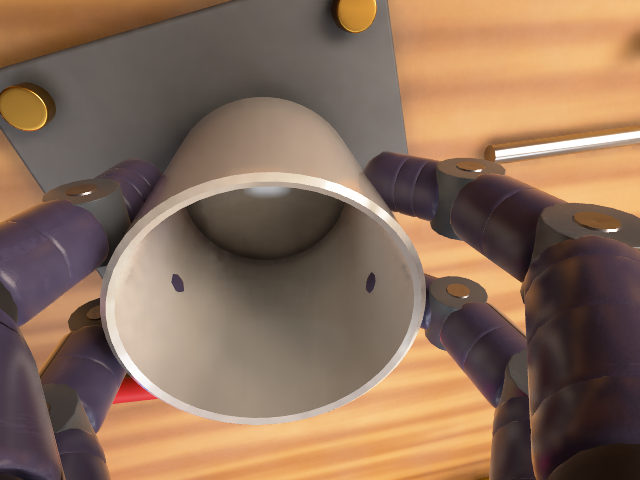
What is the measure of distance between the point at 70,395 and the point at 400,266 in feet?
0.32

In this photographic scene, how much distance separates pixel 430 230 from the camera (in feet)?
0.88

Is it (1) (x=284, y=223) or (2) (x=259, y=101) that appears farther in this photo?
(1) (x=284, y=223)

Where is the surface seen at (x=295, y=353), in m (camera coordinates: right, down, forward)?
(-0.010, 0.044, 0.160)

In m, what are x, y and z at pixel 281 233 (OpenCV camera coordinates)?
(-0.020, -0.003, 0.209)

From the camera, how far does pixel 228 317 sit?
171 millimetres

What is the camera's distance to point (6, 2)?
6.59 inches

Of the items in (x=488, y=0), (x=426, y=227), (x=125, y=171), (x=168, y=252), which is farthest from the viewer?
(x=426, y=227)

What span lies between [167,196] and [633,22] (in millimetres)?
272

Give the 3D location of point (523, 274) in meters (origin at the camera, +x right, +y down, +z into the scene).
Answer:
(0.047, 0.008, 0.095)

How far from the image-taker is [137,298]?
12.7 centimetres

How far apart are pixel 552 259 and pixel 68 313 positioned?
0.844 feet

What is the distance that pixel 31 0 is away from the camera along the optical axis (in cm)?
16.9

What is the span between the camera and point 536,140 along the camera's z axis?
0.24 meters

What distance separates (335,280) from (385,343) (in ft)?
0.17

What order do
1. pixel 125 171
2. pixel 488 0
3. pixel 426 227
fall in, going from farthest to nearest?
pixel 426 227
pixel 488 0
pixel 125 171

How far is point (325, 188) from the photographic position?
96mm

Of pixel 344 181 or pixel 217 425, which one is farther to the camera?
pixel 217 425

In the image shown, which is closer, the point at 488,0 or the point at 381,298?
the point at 381,298

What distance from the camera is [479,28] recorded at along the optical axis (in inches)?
8.36

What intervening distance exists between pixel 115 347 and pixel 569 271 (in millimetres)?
110

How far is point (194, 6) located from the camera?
0.596 feet

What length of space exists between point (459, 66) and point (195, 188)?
183 millimetres
